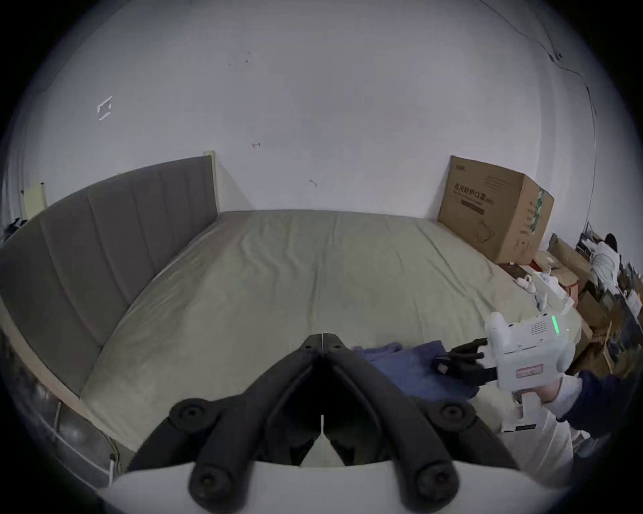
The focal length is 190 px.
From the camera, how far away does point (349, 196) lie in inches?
44.25

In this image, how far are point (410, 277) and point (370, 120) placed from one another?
90.5 centimetres

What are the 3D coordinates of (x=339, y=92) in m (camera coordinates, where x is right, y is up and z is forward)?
(0.100, 0.911, 0.790)

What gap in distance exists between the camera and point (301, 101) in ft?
2.64

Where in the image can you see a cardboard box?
(498, 207)

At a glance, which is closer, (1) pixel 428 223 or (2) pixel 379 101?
(2) pixel 379 101

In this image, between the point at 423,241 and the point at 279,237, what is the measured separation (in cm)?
66.4

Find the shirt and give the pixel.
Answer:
(406, 367)

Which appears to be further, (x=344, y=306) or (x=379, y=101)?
(x=379, y=101)

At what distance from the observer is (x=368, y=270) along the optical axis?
598 millimetres

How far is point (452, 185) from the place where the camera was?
1050 millimetres

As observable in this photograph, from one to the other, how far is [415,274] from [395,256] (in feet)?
0.40

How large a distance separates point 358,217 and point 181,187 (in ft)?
2.99

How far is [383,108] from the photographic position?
84.4cm

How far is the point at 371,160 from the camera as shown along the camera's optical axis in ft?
3.33

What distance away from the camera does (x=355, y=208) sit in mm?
1169

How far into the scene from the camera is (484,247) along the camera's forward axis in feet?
2.63

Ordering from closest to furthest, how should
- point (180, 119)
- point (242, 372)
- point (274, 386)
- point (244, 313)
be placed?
point (274, 386) → point (242, 372) → point (244, 313) → point (180, 119)

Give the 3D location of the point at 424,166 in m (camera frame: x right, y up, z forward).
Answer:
(0.672, 0.601, 1.043)

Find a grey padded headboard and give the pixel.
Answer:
[104, 250]
